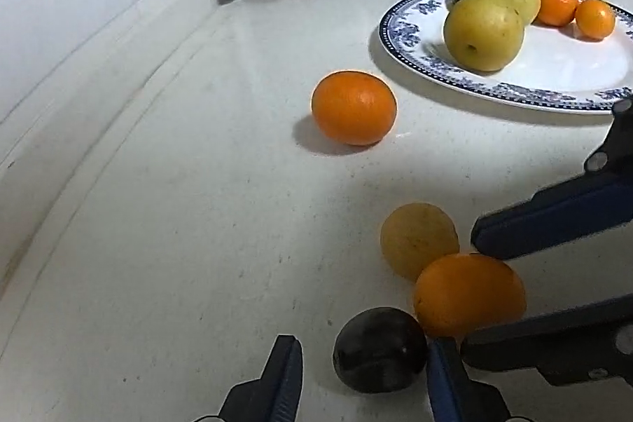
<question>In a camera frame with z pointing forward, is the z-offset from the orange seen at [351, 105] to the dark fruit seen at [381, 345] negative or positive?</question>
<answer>negative</answer>
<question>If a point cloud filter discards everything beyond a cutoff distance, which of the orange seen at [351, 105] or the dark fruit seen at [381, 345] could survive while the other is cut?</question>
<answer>the dark fruit</answer>
